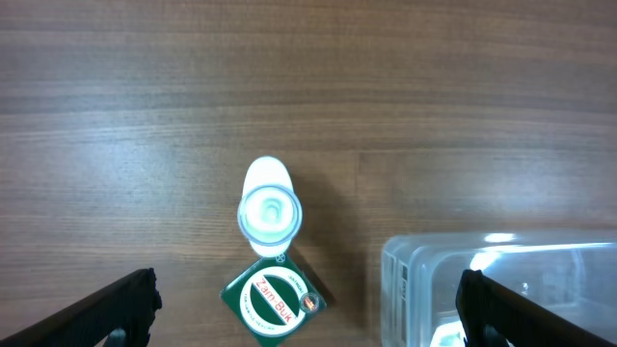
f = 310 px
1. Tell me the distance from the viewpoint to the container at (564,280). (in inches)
~12 in
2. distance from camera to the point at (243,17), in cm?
~29 cm
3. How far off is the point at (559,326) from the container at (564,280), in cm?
~34 cm
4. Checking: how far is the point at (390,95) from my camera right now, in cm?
~30 cm
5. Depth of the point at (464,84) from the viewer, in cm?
~31 cm
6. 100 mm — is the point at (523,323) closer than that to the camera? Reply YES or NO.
YES
